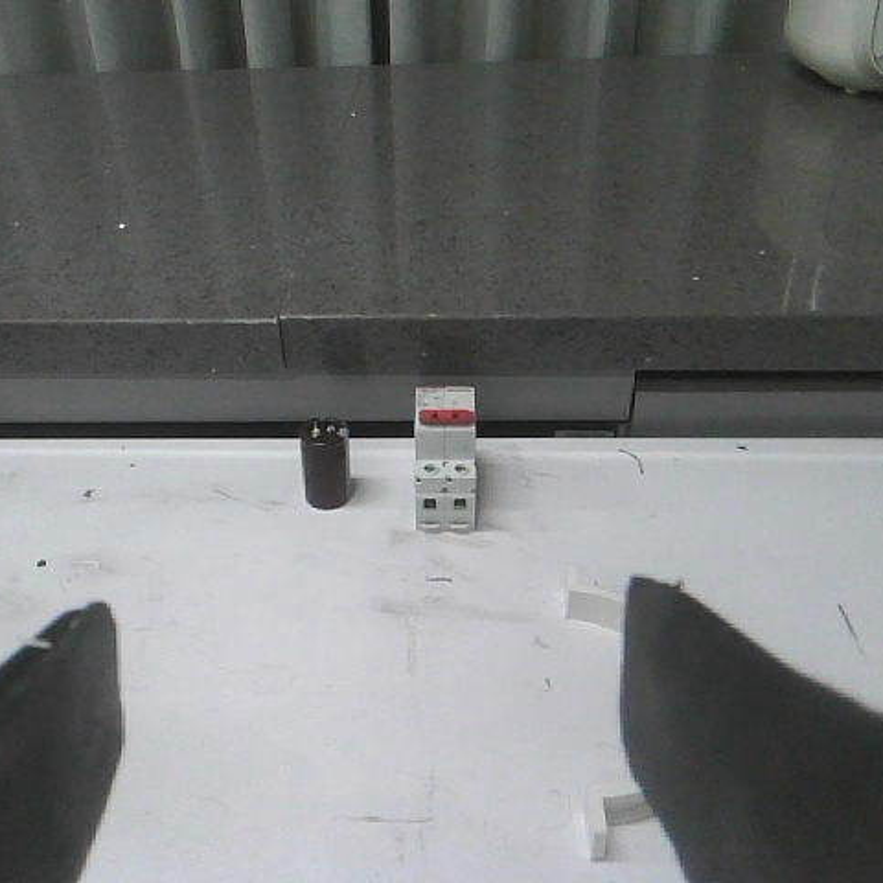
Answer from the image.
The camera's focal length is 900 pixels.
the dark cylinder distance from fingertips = 427 mm
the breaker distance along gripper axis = 393 mm
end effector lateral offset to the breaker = Right: 44 mm
